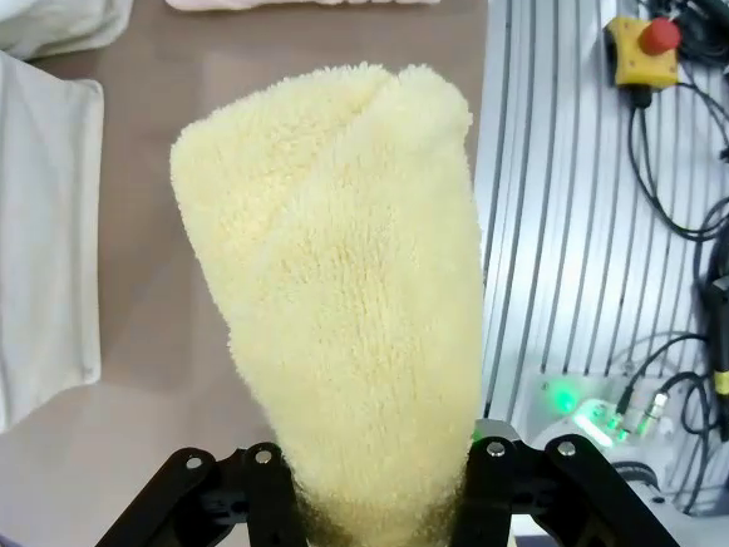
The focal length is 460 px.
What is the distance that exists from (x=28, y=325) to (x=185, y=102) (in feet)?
0.716

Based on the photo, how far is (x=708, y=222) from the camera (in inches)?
18.82

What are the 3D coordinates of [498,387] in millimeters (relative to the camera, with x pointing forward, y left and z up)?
(515, -159, -135)

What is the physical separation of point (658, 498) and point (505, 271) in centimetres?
30.0

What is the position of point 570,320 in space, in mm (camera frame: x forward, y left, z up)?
(502, -244, -56)

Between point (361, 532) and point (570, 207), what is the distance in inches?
18.71

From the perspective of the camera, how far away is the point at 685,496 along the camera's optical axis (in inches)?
20.39

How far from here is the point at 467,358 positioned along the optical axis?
0.100m

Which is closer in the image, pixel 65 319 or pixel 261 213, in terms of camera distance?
pixel 261 213

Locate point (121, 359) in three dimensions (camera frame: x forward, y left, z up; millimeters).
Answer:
(373, 224, -79)

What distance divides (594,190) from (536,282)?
131mm

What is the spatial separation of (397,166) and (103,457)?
0.457 metres

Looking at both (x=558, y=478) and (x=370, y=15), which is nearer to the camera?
(x=558, y=478)

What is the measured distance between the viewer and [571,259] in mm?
494

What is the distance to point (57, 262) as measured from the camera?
0.299m

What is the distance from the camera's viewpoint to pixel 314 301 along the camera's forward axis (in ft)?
0.305

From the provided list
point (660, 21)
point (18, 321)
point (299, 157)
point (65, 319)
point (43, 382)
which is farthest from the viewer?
point (660, 21)

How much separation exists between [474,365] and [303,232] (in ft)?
0.163

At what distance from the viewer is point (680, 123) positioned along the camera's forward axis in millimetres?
464

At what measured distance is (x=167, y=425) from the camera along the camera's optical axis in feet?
1.247

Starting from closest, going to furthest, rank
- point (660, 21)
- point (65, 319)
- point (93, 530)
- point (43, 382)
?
1. point (43, 382)
2. point (65, 319)
3. point (660, 21)
4. point (93, 530)

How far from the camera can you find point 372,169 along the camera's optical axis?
8.9cm

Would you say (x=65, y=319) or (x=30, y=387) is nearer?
(x=30, y=387)
